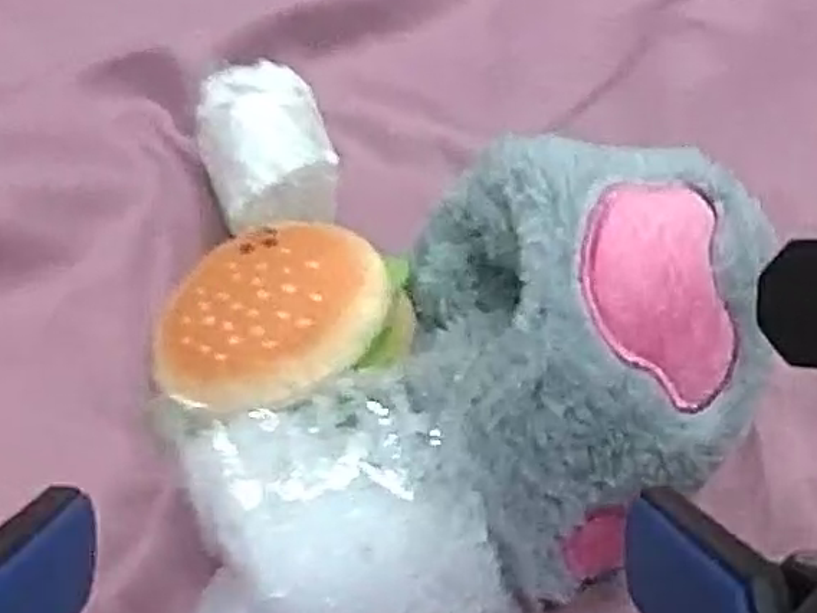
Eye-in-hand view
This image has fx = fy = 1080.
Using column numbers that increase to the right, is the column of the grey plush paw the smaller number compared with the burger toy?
No
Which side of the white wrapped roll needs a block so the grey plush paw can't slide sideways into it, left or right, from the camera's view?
Right
